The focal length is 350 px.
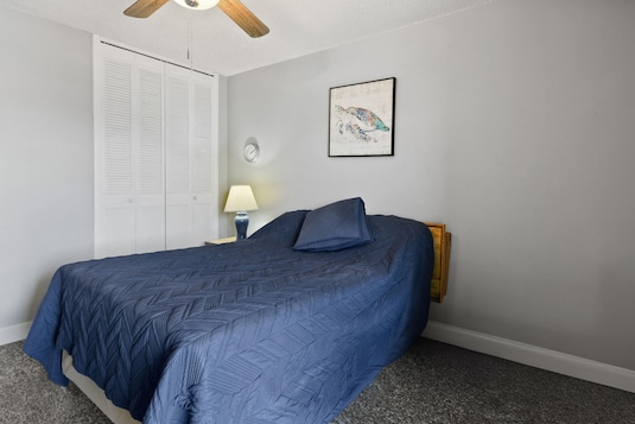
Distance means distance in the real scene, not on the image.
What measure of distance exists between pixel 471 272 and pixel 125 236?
2946mm

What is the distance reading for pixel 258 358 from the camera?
48.1 inches

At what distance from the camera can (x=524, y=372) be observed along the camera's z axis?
218 cm

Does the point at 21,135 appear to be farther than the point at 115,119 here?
No

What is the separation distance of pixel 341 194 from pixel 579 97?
178 centimetres

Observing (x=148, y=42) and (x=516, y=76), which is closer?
(x=516, y=76)

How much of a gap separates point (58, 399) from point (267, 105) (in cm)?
288

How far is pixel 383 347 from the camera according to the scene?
1941 mm

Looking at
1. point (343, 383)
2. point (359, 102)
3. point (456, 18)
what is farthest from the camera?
point (359, 102)

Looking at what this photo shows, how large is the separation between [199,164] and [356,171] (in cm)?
178

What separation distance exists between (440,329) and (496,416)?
889 millimetres

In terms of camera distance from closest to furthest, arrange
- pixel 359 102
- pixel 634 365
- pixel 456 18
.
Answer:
pixel 634 365, pixel 456 18, pixel 359 102

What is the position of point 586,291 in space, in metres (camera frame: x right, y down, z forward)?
(1.61, 0.47, 2.11)

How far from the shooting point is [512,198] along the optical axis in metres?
2.33

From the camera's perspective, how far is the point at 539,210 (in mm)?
2238

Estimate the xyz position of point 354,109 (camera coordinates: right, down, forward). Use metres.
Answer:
(0.31, -0.88, 2.96)

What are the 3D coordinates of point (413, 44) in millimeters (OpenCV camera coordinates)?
(741, -1297, 2661)

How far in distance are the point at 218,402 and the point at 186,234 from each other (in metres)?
2.82

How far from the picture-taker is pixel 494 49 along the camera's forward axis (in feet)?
7.69

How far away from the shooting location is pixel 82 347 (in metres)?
1.59

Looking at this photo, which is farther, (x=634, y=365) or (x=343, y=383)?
(x=634, y=365)

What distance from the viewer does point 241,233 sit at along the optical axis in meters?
3.43

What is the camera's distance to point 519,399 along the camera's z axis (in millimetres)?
1889
